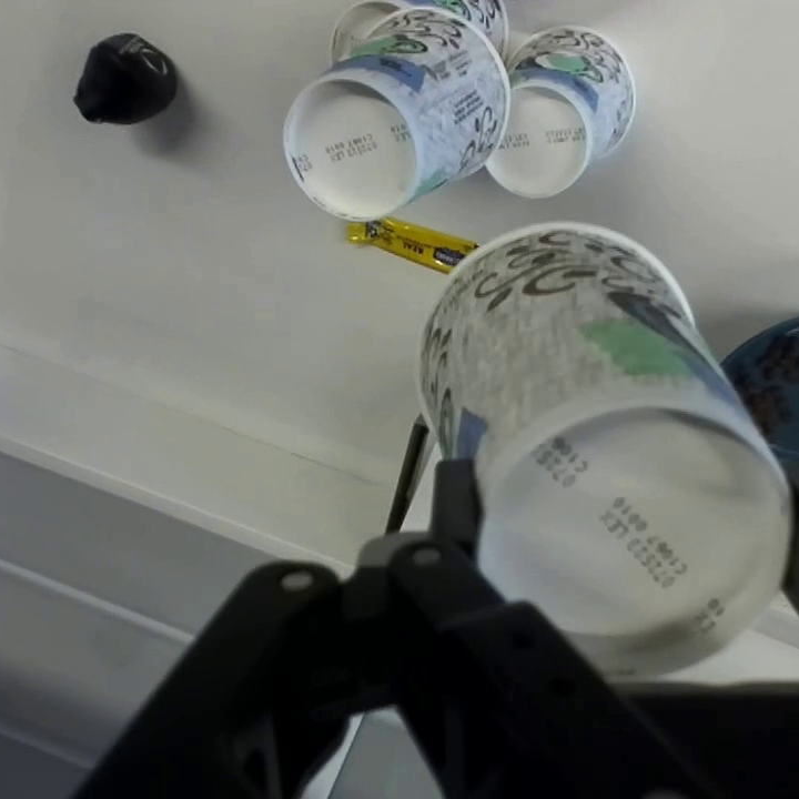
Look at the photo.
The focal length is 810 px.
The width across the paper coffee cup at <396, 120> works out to 7.0 centimetres.
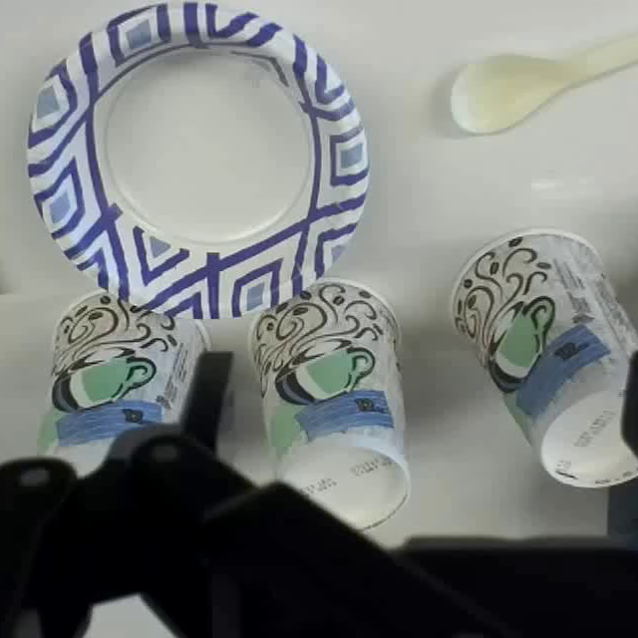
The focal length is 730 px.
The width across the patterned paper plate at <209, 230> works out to 14.8 centimetres.
